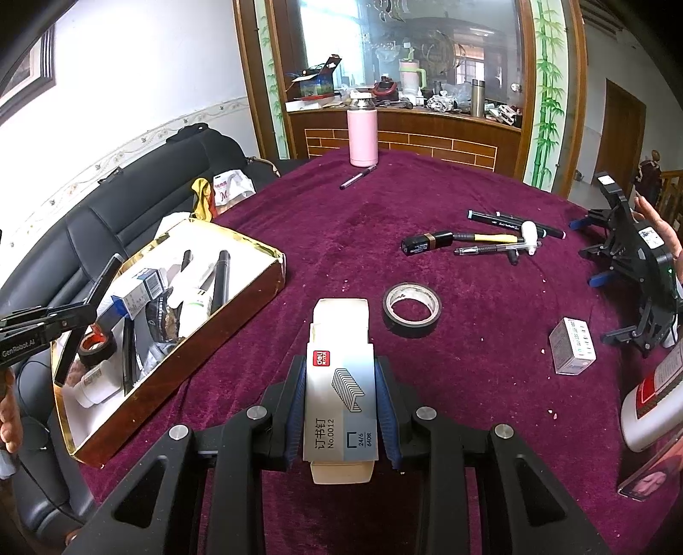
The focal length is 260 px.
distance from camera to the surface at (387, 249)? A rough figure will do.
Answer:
336 millimeters
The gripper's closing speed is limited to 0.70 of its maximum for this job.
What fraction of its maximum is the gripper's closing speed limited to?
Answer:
The gripper's closing speed is limited to 0.70 of its maximum.
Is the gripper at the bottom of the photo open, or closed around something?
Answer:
Closed around a small box
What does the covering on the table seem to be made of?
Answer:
Velvet-like fabric
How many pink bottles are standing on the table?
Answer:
There is one pink bottle standing on the table.
